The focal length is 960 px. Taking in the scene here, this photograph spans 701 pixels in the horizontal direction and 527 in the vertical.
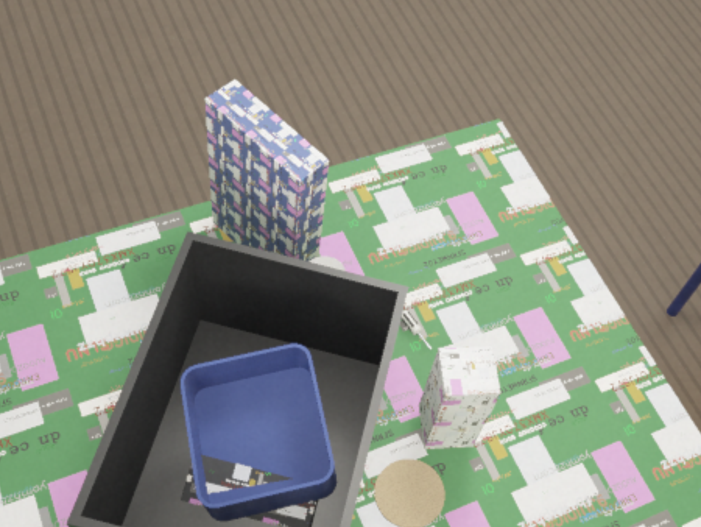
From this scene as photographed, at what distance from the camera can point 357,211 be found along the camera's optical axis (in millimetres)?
1579

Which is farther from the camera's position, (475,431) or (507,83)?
(507,83)

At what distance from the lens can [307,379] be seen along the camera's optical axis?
4.159ft

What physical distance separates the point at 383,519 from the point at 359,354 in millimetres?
242

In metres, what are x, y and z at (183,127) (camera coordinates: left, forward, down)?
(0.431, 2.484, -0.351)

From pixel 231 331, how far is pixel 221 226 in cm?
18.3

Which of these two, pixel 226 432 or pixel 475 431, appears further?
pixel 475 431

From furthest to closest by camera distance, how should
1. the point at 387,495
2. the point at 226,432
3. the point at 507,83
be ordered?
the point at 507,83, the point at 387,495, the point at 226,432

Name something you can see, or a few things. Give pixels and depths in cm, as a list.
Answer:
- coaster (408, 493): 132.7 cm
- bin (259, 429): 123.9 cm
- box (458, 396): 121.9 cm

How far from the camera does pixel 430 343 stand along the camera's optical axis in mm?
1459

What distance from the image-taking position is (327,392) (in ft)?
4.589

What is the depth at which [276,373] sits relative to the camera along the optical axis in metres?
1.273

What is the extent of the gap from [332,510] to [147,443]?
0.266 meters

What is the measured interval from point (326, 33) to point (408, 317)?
1454 mm

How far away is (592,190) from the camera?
98.03 inches

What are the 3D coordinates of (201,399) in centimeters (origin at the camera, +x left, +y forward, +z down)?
(19.4, 126.0, 17.8)

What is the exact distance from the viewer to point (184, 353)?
1390 millimetres

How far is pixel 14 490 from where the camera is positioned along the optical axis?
1289mm
